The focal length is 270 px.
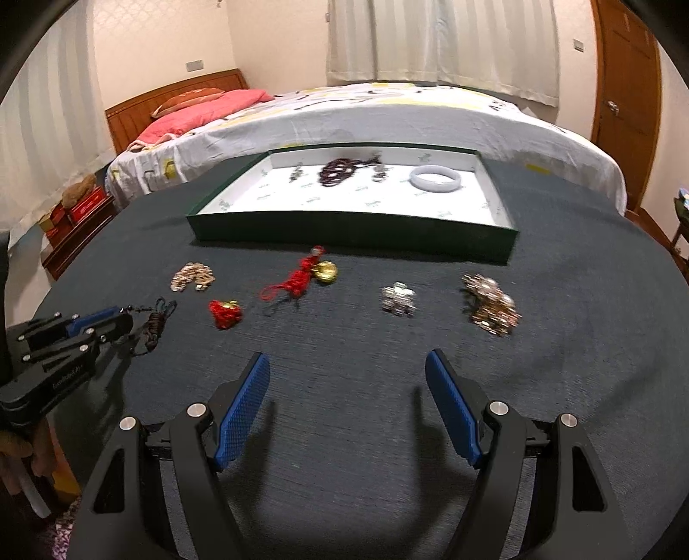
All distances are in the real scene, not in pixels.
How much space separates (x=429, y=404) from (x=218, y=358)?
5.34 inches

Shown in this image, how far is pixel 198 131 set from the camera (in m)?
0.76

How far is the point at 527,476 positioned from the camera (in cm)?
8.5

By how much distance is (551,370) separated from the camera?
0.402 ft

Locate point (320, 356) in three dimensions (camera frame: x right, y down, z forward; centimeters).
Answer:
(-1.7, 4.1, 15.5)

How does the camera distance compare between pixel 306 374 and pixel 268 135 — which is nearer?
pixel 306 374

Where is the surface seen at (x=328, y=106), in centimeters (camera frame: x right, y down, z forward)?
(-4.6, -43.6, 52.2)

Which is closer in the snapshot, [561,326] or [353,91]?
[561,326]

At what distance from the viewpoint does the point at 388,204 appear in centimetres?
26.7

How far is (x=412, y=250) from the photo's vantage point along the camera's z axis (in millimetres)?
207

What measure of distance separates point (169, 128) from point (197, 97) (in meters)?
0.33

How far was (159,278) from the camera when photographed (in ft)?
0.76

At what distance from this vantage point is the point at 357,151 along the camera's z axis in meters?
0.35

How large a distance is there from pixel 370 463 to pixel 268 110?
3.326 feet

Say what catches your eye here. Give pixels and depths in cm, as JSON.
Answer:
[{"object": "silver brooch", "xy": [398, 299], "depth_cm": 16.9}]

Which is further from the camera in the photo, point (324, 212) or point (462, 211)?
point (462, 211)

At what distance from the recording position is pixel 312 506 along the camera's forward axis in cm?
9.4

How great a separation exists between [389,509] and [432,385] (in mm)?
65
